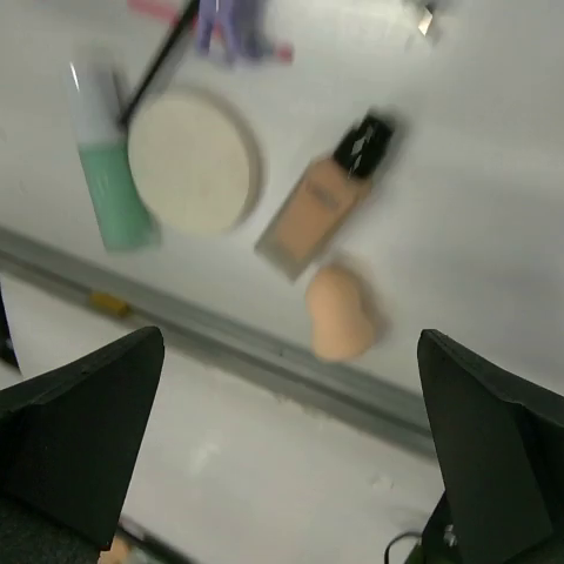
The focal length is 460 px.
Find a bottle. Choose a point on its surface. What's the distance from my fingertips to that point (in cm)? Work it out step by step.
Where the fingertips would meet: at (288, 338), depth ~ 14.9 cm
Bottle: at (336, 182), depth ~ 23.2 cm
Ahead = object depth - fingertip depth = 23.2 - 14.9 = 8.3 cm
Right of the fingertips ~ 2.1 cm
Down from the fingertips ~ -6.7 cm
Total distance = sqrt(ahead**2 + right**2 + down**2) = sqrt(8.3**2 + 2.1**2 + (-6.7)**2) = 10.9 cm
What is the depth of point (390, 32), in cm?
22.2
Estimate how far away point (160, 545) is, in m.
0.518
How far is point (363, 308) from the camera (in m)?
0.290
